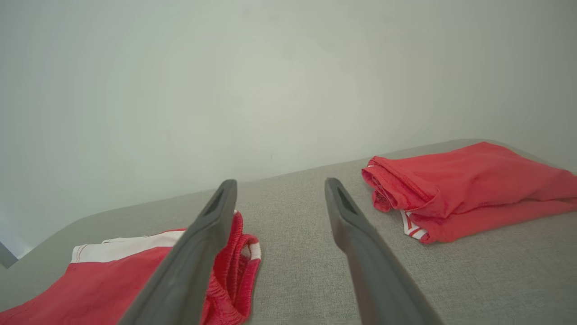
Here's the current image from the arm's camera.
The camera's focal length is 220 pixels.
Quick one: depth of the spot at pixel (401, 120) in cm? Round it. Around 57 cm.
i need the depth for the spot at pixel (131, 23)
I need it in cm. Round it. Its depth is about 52 cm.
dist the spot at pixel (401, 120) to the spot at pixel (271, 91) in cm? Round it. Estimated: 35 cm.
